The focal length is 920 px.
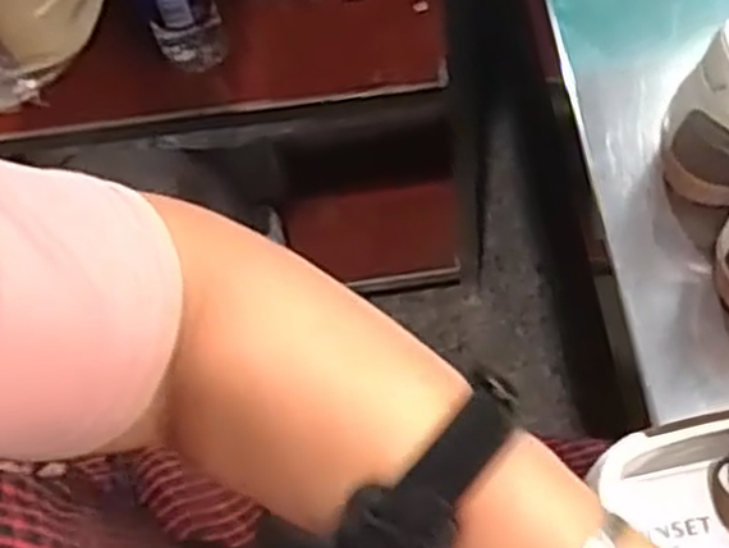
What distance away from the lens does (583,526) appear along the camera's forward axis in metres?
0.268

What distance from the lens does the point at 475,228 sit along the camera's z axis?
1.361 metres

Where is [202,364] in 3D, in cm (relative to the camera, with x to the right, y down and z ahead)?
(-4.7, 2.8, 28.5)

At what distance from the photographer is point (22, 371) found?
255 mm

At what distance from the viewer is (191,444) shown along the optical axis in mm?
313

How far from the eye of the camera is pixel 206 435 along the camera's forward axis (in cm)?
30.4

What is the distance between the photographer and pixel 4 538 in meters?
0.245

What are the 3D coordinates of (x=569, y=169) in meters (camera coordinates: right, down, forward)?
(0.282, -0.140, 1.261)

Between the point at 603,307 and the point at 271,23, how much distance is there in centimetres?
61.6

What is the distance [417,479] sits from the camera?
274mm

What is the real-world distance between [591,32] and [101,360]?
489mm

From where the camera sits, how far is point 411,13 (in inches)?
39.66

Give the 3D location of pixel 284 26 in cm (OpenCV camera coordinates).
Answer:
(-7.4, -24.7, 101.9)

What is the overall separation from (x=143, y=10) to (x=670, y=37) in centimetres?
49.6

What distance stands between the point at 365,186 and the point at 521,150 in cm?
22.6

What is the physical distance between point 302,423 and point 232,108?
732 mm

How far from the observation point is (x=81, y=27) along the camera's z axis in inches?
24.88
